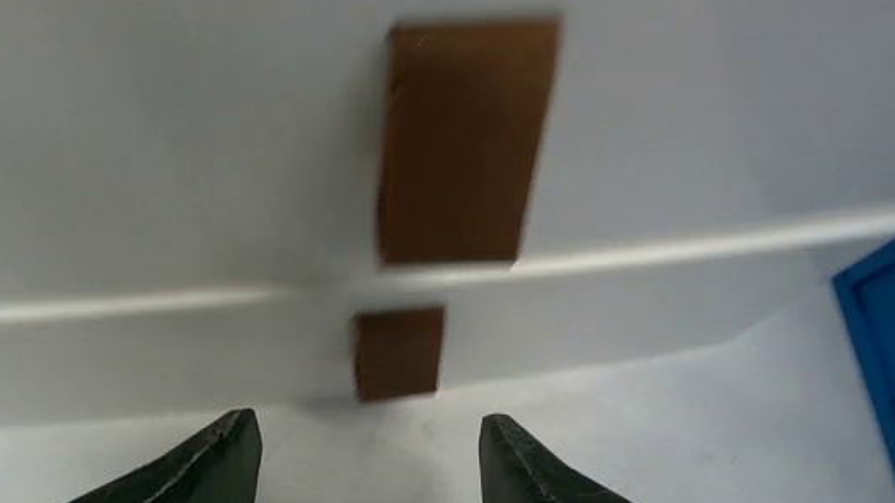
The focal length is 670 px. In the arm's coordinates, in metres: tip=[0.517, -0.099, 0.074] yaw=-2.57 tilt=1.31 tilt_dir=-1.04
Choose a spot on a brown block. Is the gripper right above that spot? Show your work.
Brown block: at (469, 86)
Spot straight below the gripper: (347, 484)
Gap right in the image ≈ 0.004 m
Gap up in the image ≈ 0.017 m
Image right, in the arm's axes = (cos(yaw), sin(yaw)) = (cos(-2.57), sin(-2.57)) = (-0.841, -0.541)
Image up, in the arm's axes = (-sin(yaw), cos(yaw)) = (0.541, -0.841)
Move = gap right × image right + gap up × image up = 0.004 × (-0.841, -0.541) + 0.017 × (0.541, -0.841) = (0.006, -0.016) m
Target = tip + move = (0.517, -0.099) + (0.006, -0.016) = (0.523, -0.115) m
Distance to move = √(0.006² + (-0.016)²) = 0.017 m
Lined up (within 0.02 m)? 0.017 < 0.02, so yes
